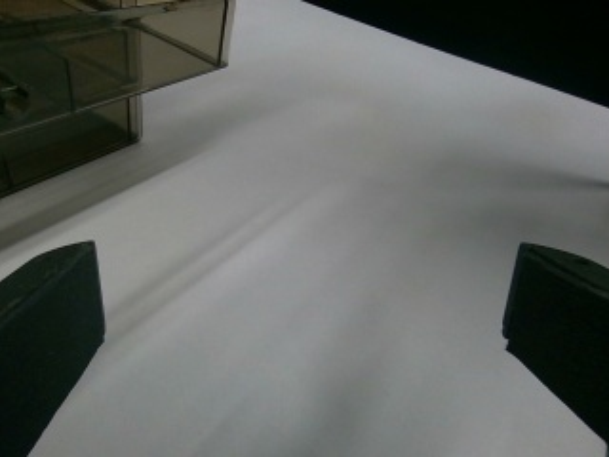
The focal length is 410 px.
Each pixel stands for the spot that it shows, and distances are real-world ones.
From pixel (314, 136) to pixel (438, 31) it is 0.396 m.
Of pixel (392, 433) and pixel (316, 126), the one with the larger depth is pixel (316, 126).
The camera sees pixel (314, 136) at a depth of 0.309 m.
